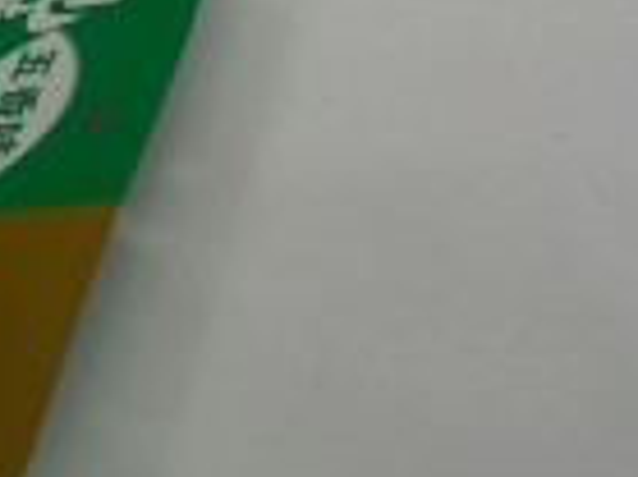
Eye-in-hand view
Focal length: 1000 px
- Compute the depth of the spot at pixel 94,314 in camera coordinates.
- 7.3 in, roughly.
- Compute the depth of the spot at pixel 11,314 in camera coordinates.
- 6.3 in, roughly.
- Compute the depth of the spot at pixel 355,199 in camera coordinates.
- 8.1 in, roughly.
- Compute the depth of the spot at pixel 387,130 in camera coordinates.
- 8.5 in, roughly.
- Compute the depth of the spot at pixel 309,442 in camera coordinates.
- 6.7 in, roughly.
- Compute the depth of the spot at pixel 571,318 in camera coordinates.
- 7.4 in, roughly.
